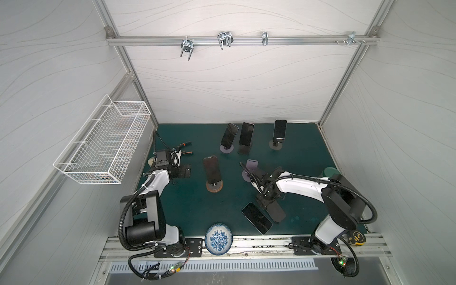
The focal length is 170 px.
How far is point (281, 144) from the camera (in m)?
1.14
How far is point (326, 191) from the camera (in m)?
0.48
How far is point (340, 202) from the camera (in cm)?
46.5
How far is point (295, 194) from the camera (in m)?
0.60
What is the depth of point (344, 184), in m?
0.49
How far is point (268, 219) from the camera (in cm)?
82.2
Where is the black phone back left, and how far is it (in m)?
(231, 131), 1.013 m
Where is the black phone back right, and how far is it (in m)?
(279, 131), 1.020 m
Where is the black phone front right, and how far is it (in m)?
(249, 210), 0.849 m
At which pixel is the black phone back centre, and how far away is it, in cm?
(246, 135), 104.0 cm
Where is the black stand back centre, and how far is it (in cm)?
(244, 150), 111.1 cm
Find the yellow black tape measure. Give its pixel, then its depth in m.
(358, 238), 0.751 m
